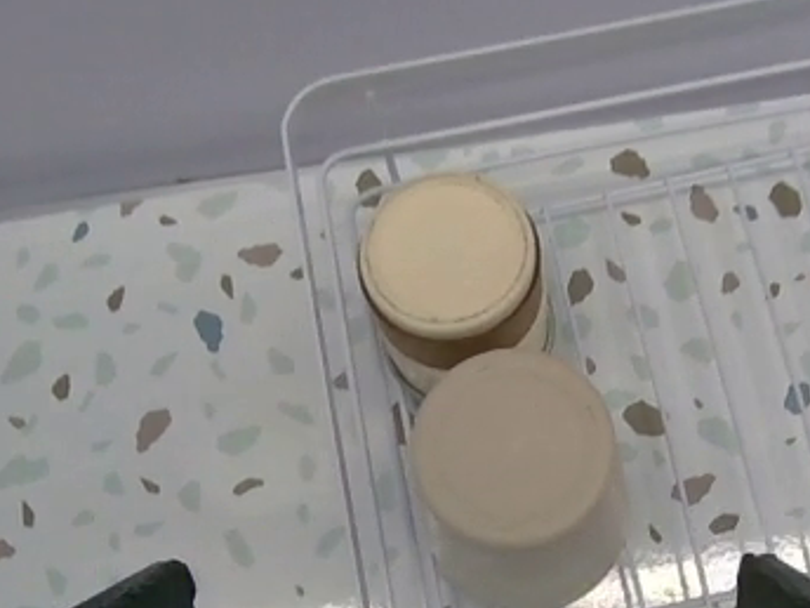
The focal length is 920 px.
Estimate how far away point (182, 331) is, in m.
0.436
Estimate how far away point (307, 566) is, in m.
0.411
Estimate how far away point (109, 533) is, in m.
0.415
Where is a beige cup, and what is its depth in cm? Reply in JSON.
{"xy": [519, 481], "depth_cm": 26.5}
